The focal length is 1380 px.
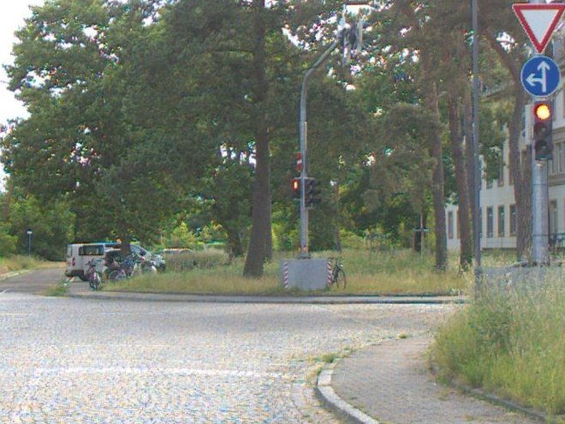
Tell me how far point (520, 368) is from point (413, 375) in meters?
3.17

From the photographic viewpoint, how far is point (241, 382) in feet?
53.3

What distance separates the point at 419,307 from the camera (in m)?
34.1

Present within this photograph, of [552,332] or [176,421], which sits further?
[552,332]

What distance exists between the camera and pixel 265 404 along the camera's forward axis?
14.1 meters

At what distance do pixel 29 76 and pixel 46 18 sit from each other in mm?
2974

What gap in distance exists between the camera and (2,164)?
2438 inches

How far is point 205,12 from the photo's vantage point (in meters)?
48.2

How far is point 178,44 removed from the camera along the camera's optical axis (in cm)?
4720

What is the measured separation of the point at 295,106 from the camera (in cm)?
4615

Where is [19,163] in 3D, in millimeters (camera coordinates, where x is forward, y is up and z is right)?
(61969, 2110, -11941)

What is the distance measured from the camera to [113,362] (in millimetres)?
18528

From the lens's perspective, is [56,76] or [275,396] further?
[56,76]

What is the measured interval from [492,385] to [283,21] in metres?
36.0

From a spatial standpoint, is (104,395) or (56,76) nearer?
(104,395)

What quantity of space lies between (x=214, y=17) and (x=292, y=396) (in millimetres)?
33927

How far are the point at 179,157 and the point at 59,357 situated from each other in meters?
28.4

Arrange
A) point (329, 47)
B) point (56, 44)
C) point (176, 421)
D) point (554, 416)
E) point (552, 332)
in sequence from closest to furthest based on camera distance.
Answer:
point (554, 416) → point (176, 421) → point (552, 332) → point (329, 47) → point (56, 44)

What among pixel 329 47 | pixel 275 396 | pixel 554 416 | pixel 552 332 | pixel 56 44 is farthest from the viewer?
pixel 56 44

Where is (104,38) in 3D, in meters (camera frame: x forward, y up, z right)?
(66.91, 8.04, -8.64)

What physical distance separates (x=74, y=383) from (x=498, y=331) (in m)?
4.68

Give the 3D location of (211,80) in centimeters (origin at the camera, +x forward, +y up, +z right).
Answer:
(5015, 451, -255)

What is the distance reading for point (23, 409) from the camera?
12937mm
